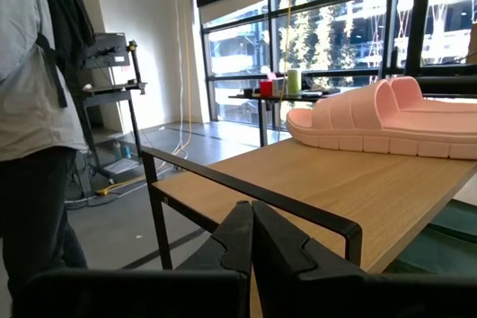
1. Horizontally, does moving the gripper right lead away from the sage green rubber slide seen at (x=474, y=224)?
No.
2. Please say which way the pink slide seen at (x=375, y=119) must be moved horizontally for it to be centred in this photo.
Left.
